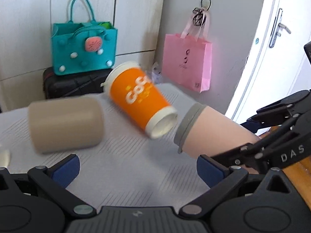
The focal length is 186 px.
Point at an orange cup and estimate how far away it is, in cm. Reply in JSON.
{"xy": [141, 101], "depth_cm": 30.0}
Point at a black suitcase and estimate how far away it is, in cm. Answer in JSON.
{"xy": [74, 83], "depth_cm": 78.1}
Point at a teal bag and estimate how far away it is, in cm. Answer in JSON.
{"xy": [84, 54], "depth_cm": 74.5}
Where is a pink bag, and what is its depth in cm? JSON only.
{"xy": [187, 64], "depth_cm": 92.0}
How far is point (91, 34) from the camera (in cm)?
70.2
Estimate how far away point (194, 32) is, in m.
0.869
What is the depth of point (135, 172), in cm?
25.3
